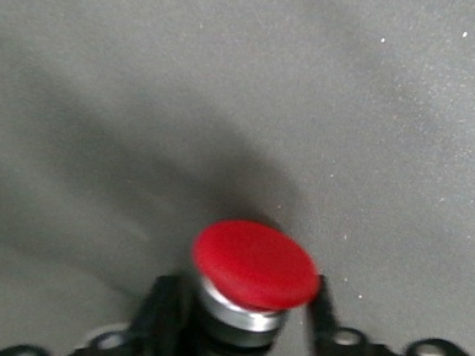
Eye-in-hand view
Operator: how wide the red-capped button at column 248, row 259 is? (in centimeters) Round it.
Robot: 4 cm or so.
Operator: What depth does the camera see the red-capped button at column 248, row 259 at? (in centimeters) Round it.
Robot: It's roughly 14 cm from the lens.
